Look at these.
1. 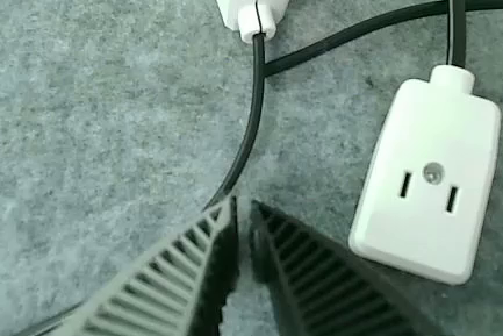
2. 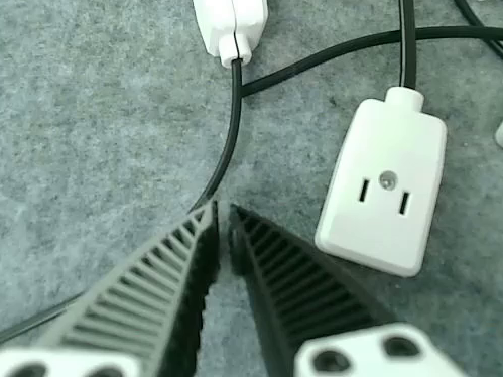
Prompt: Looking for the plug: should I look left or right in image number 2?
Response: Right.

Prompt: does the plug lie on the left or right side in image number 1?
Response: Right.

